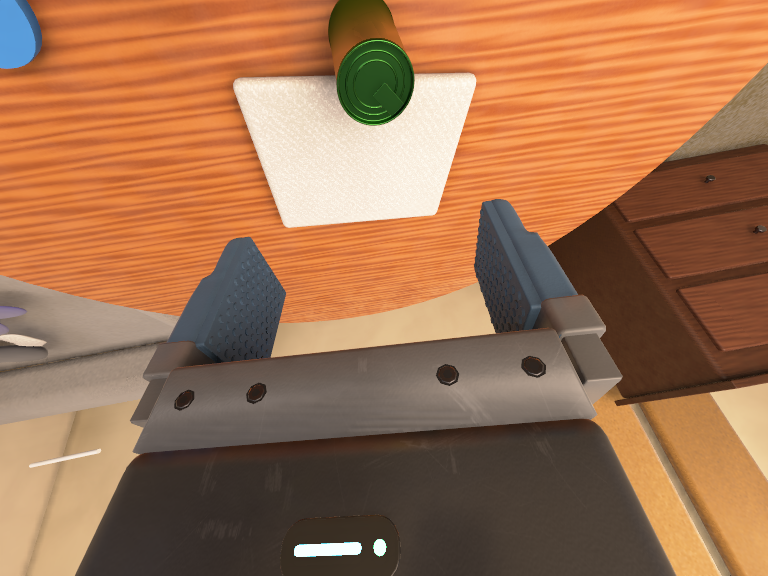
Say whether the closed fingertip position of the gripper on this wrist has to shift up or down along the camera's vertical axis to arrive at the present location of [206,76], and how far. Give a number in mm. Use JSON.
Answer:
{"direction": "up", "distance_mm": 187}

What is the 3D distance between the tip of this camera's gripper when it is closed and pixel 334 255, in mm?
445

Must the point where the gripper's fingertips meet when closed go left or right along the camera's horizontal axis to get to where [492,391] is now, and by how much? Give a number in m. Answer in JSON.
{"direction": "right", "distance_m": 0.028}

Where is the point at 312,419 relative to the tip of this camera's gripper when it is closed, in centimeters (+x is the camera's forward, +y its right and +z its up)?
(-7.0, -0.9, -4.3)

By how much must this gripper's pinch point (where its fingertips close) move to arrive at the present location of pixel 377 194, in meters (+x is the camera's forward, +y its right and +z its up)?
(0.289, -0.003, 0.120)

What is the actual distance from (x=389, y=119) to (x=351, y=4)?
0.291ft

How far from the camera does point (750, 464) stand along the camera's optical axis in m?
1.53

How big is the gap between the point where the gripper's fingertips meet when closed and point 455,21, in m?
0.28

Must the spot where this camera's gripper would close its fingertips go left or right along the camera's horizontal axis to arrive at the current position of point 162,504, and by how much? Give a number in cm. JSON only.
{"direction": "left", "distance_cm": 3.5}

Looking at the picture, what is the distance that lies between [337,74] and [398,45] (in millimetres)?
48

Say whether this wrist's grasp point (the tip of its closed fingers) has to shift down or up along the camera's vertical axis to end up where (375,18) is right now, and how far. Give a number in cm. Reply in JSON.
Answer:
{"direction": "up", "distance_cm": 18.8}

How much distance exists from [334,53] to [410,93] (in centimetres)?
6.8

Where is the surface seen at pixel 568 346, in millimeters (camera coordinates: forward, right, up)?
(69, 44, -14)

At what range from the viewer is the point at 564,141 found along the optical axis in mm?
413

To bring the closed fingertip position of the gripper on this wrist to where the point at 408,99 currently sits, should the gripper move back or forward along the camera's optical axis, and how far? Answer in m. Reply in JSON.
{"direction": "forward", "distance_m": 0.108}

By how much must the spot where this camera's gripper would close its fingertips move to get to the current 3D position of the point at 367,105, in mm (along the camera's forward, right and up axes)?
(110, -8, 136)

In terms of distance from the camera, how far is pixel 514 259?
0.09 meters

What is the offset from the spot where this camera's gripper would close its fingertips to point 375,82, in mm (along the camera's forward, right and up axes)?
(96, -1, 145)

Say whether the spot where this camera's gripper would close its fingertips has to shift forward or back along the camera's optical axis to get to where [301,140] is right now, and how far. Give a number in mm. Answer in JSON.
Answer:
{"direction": "forward", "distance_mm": 198}

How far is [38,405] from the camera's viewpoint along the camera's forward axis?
4.689ft
